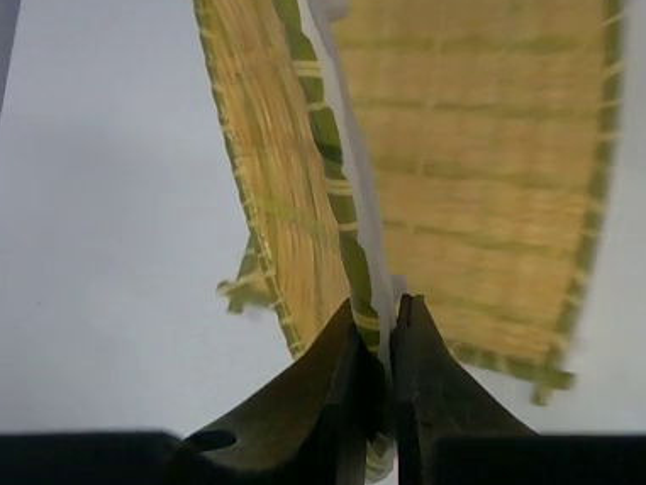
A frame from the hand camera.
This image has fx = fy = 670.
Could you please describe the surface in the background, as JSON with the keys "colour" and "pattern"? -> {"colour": "pale grey-white", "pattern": "plain"}
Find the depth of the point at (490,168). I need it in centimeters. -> Roughly 33.5 cm
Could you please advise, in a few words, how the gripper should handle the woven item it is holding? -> Grip gently and avoid sharp bends.
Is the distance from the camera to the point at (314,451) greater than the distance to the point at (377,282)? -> No
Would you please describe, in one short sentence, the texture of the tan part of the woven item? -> It has fine, straw-like strands lying side by side, crossed by greenish bands.
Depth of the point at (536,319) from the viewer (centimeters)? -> Roughly 31.2 cm
